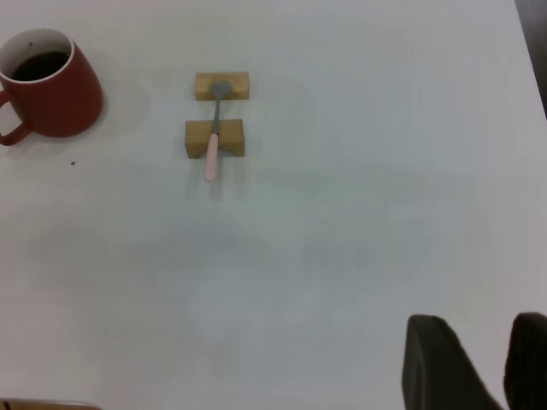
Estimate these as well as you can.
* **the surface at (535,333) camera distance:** 5 inches
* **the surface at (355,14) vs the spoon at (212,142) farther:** the surface at (355,14)
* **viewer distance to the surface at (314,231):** 21 inches
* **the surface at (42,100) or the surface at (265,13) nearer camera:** the surface at (42,100)
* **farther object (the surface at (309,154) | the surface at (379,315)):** the surface at (309,154)
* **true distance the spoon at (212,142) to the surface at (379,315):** 10 inches
